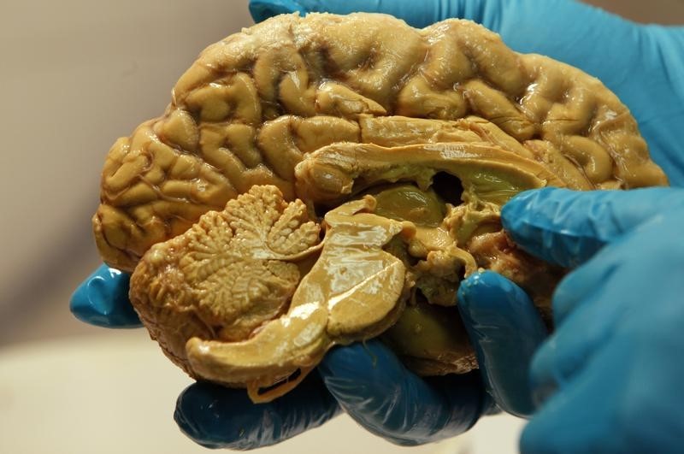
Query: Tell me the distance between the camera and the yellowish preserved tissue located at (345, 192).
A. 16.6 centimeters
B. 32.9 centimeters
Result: B
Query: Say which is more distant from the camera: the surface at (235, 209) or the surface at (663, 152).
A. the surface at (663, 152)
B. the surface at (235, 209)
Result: A
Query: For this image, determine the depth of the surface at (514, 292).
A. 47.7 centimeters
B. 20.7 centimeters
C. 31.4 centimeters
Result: C
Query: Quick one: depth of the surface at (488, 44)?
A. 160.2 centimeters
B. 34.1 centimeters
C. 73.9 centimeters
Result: B
